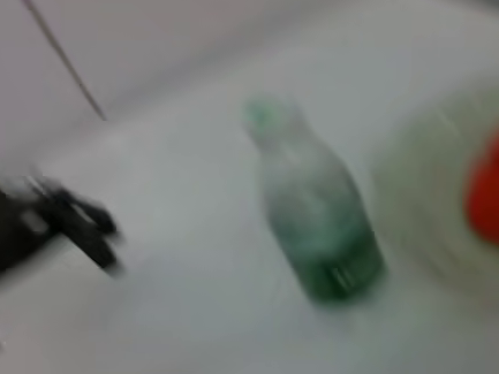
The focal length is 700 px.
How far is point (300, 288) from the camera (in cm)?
52.7
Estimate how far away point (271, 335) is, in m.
0.500
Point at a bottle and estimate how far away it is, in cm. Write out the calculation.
Position in the image: (316, 212)
Edge pixels: (266, 213), (351, 179)
Size in the image = √((351 - 266)² + (213 - 179)²) = 92 px
True size ≈ 5.8 cm
Depth = focal length × true size / size in the image = 700 × 5.8 / 92 = 44.1 cm
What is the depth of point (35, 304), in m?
0.610
